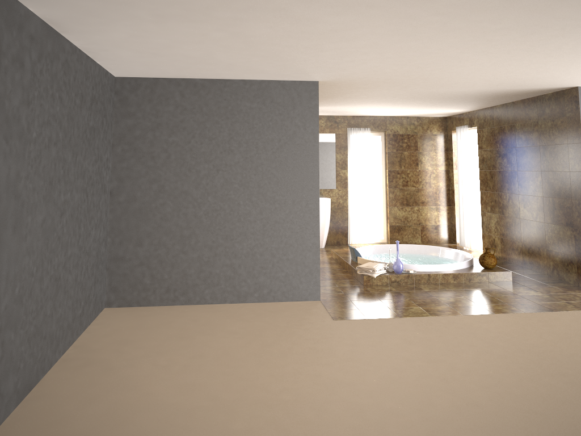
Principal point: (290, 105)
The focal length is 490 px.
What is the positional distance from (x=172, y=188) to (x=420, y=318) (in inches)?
115

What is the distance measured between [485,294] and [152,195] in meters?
4.03

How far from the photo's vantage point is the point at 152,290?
5303mm

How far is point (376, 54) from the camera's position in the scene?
14.6 feet

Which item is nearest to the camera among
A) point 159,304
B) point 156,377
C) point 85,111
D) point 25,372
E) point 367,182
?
point 25,372

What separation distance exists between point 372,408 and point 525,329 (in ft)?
7.32

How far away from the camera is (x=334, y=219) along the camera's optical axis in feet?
31.0

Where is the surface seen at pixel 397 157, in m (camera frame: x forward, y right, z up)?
(9.76, 2.13, -1.04)

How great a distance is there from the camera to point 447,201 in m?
9.77

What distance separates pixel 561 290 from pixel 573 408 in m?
3.27

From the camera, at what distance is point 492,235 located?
8201 mm

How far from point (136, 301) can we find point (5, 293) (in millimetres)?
2573

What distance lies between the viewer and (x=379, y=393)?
3.25 metres

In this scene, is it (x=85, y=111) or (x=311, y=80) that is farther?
(x=311, y=80)

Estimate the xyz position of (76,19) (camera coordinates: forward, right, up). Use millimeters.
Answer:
(3378, -1472, 593)

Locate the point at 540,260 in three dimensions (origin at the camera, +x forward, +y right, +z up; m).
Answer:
(6.91, 3.53, -2.19)

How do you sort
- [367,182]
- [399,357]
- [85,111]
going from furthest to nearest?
[367,182], [85,111], [399,357]

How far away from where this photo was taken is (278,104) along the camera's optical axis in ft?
18.8

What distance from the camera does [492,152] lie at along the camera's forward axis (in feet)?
27.0

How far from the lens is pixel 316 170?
568cm

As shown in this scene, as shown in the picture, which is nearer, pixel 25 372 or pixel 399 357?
pixel 25 372

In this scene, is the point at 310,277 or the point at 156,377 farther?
the point at 310,277

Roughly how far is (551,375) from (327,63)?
309 cm
